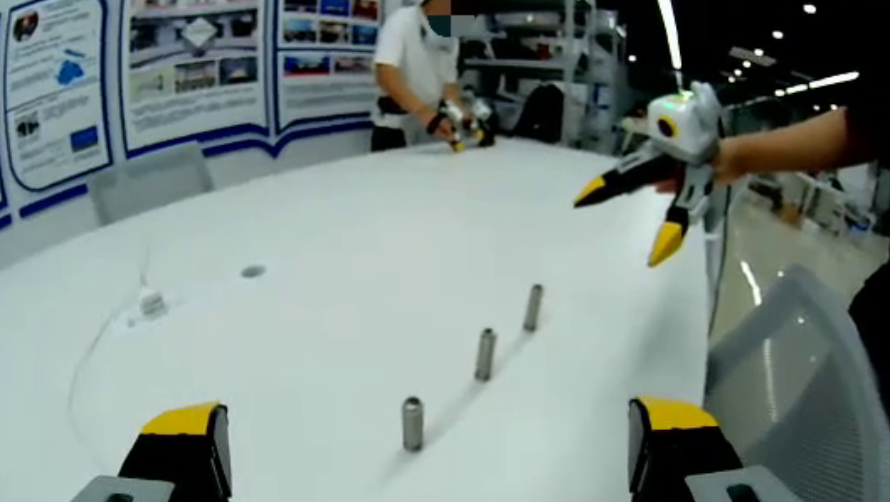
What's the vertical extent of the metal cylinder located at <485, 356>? 5.3 cm
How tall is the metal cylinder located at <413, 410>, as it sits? 5.5 cm
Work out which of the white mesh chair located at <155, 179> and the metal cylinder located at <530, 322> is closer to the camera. the metal cylinder
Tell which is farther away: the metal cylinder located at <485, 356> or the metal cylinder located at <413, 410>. the metal cylinder located at <485, 356>
